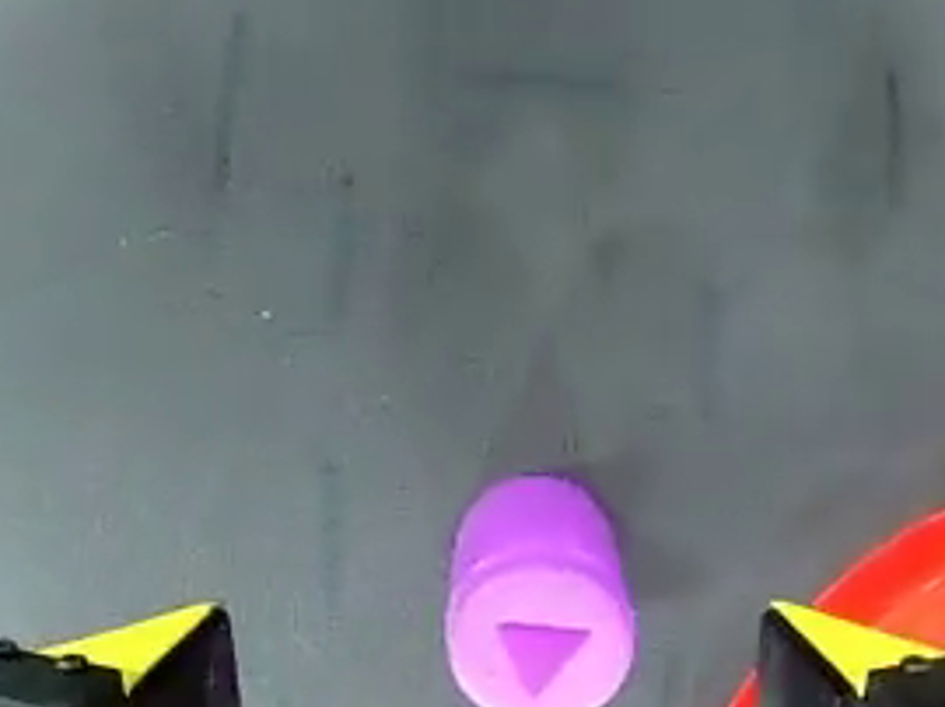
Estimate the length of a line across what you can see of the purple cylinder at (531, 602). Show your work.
Physical span: about 2.7 cm
Opposite edges: (449, 602), (628, 602)
Span in the image = 628 - 449 = 179 px
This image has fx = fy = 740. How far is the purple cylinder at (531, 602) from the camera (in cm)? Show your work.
Depth = focal length * physical span / span in the image = 740 * 2.7 / 179 = 11.2 cm
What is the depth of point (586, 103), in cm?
15.5
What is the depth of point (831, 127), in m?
0.153
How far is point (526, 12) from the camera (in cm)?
15.4
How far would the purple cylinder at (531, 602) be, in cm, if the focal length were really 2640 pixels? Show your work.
Depth = focal length * physical span / span in the image = 2640 * 2.7 / 179 = 39.8 cm
